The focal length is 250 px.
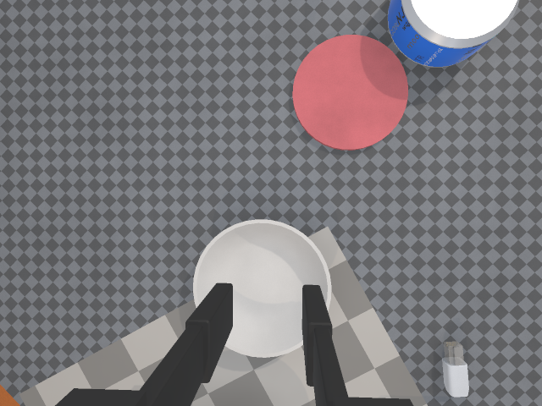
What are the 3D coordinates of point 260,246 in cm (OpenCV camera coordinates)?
(-0.9, 3.8, 21.8)

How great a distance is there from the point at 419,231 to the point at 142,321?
26.2 cm

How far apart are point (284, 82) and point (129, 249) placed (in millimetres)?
206

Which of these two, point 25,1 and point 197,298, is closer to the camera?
point 197,298

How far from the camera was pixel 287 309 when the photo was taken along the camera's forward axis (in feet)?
0.709

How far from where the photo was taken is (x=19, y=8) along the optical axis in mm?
241

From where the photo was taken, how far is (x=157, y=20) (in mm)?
229

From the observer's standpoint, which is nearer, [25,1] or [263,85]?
[263,85]

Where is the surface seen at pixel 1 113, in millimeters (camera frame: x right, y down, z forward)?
(-250, -83, 245)

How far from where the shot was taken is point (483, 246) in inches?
8.02

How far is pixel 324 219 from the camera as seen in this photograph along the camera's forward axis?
0.711ft

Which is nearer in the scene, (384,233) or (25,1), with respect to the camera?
(384,233)

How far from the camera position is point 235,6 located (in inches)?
8.73

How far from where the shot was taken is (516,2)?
0.167 m

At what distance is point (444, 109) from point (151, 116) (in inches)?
10.15

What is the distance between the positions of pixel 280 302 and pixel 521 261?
0.209 metres

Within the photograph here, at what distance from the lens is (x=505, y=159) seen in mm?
201
